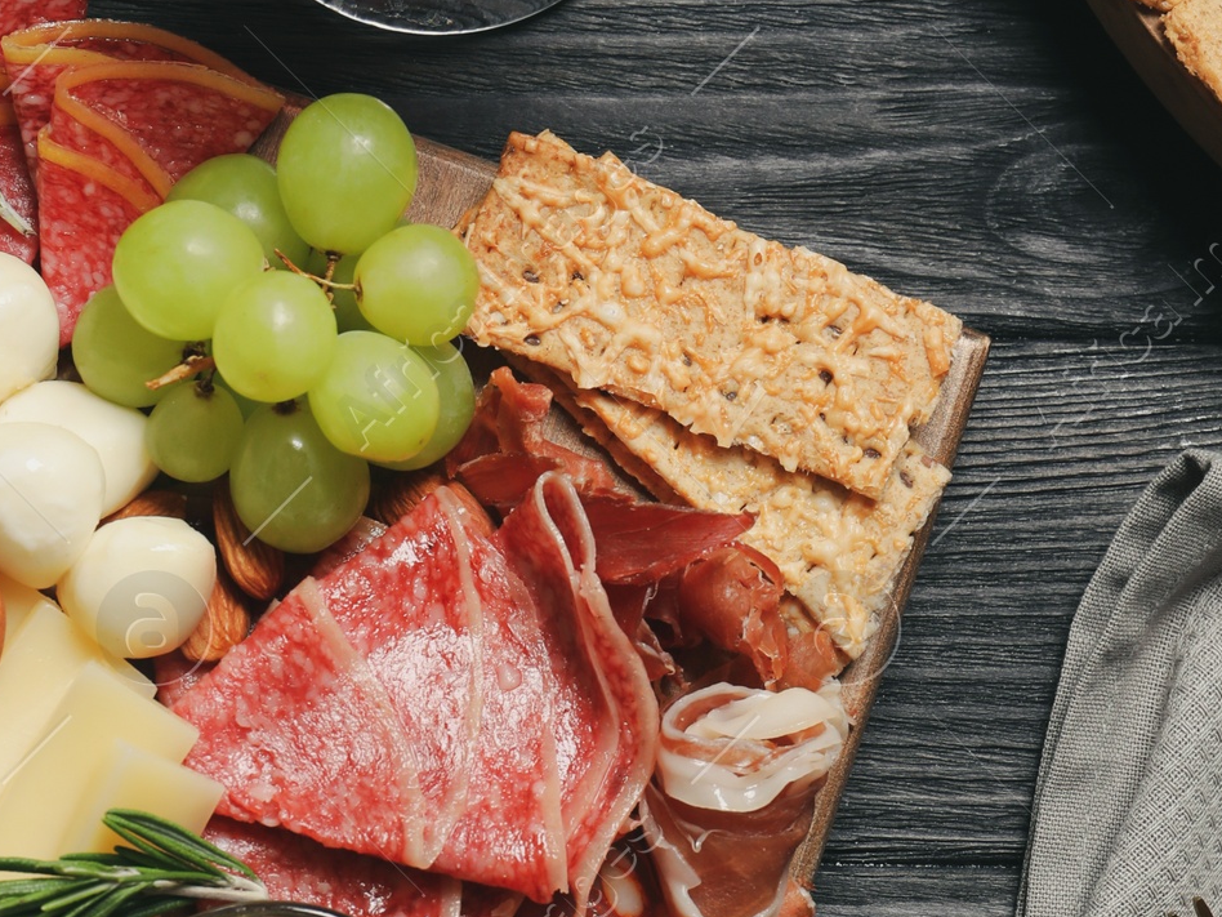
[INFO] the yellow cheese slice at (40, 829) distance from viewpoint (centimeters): 49.3
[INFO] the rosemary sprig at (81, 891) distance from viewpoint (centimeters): 48.0
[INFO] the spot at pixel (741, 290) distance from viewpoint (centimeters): 53.2
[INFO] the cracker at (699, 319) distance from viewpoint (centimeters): 52.9
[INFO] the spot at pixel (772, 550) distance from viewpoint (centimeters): 52.4
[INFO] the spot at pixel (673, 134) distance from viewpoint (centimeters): 56.2
